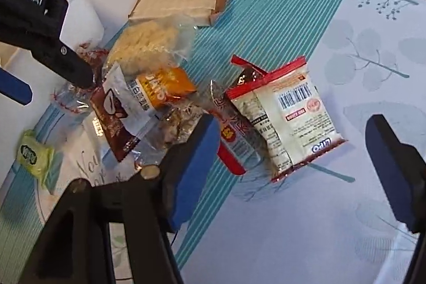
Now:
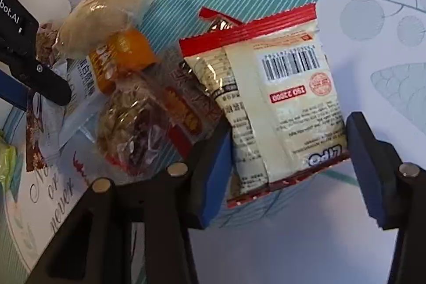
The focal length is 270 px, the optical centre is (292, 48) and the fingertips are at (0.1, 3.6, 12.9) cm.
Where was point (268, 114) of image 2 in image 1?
[286, 127]
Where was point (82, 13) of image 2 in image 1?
[129, 45]
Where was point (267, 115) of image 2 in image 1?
[286, 128]
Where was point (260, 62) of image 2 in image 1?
[277, 99]
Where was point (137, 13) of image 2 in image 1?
[179, 52]
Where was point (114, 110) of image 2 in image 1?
[175, 122]
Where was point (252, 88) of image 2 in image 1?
[276, 115]
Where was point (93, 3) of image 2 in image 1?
[139, 39]
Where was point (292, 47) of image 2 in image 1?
[294, 86]
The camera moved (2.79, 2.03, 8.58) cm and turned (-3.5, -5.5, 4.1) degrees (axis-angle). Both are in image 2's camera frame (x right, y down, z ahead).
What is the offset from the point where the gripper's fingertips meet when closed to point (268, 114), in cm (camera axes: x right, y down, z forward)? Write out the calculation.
Match in image 1: (286, 127)
Lens distortion: small
Corrected for the turn = (286, 127) rotated by (3.5, 5.5, -4.1) degrees = (317, 109)
Disparity in x = 317 − 268 = 49 px
Pixels from centre = 317 − 292 = 25 px
Depth = (focal length × move right − pixels from centre × move ahead) / disparity = (270 × 2.79 − 25 × 8.58) / 49 = (753.3 − 214.5) / 49 = 538.8 / 49 = 11.0 cm
Right of the camera = (x − centre x) × depth / focal length = (268 − 292) × 11.0 / 270 = -1.0 cm
Down from the camera = (y − centre y) × depth / focal length = (114 − 48) × 11.0 / 270 = 2.7 cm
From the fingertips = (right, down, depth) − fingertips = (-1.0, 2.7, 11.0) − (0.1, 3.6, 12.9) = (-1.1, -0.9, -1.9) cm
Would closing now pinch that exact spot? maybe
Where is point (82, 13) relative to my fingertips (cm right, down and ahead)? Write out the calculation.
Match in image 1: (129, 45)
Lens distortion: too large to triangulate
Depth by eye ≈ 15.9 cm
Right of the camera ≈ -16.2 cm
Down from the camera ≈ -2.7 cm
From the fingertips = (right, down, depth) − fingertips = (-16.2, -2.7, 15.9) − (0.1, 3.6, 12.9) = (-16.3, -6.3, 3.0) cm
Would closing now pinch that exact spot? no
